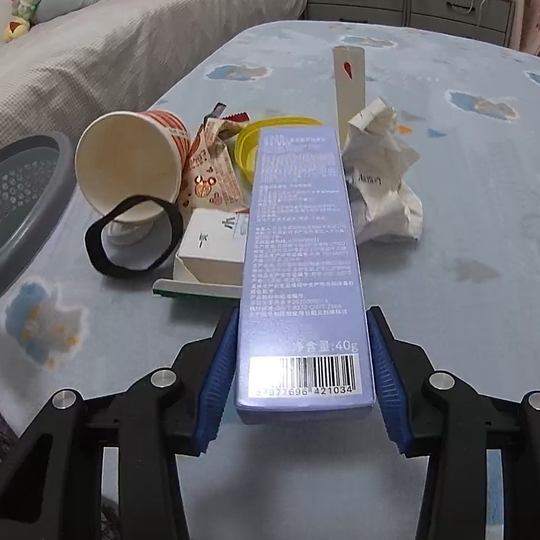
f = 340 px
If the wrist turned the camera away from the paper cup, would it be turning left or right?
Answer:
right
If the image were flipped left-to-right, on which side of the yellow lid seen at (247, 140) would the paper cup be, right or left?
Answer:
right
